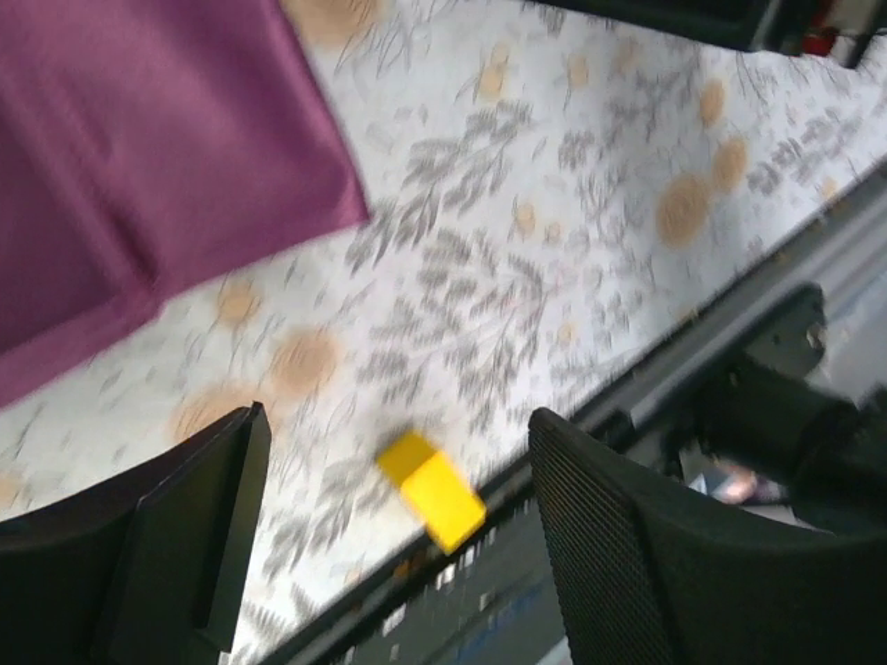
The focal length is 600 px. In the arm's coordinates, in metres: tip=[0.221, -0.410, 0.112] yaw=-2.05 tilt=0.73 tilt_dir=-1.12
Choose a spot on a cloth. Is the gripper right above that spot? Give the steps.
Cloth: pixel (79, 151)
Where the gripper would land: (277, 318)
Gap right in the image ≈ -0.060 m
Gap up in the image ≈ 0.063 m
Image right, in the arm's axes = (cos(yaw), sin(yaw)) = (cos(-2.05), sin(-2.05)) = (-0.461, -0.887)
Image up, in the arm's axes = (-sin(yaw), cos(yaw)) = (0.887, -0.461)
Move = gap right · image right + gap up · image up = -0.060 · (-0.461, -0.887) + 0.063 · (0.887, -0.461) = (0.084, 0.024) m
Goal = tip + move = (0.221, -0.410) + (0.084, 0.024) = (0.305, -0.386) m
Length of the move = √(0.084² + 0.024²) = 0.087 m
Lined up (within 0.02 m)? 0.087 ≥ 0.02, so no
